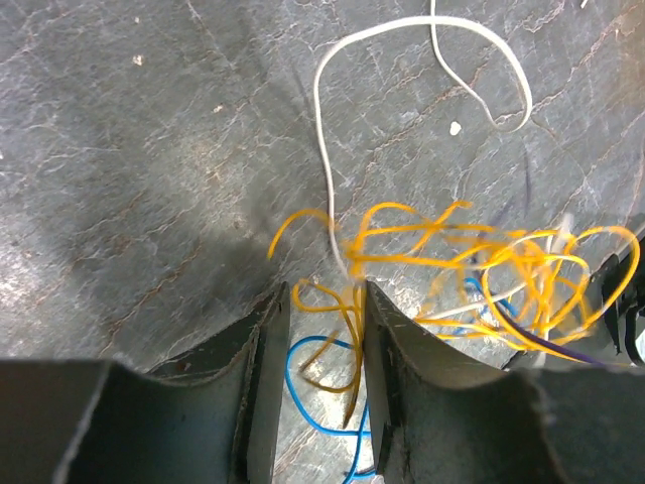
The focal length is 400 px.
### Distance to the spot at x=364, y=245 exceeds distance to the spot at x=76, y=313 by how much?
Subtracting the depth of the spot at x=76, y=313 from that of the spot at x=364, y=245 gives 2.1 inches.

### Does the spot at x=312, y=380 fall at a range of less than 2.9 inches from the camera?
No.

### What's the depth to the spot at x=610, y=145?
The depth of the spot at x=610, y=145 is 10.5 inches.

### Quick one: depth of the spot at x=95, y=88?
The scene depth at the spot at x=95, y=88 is 4.4 inches.

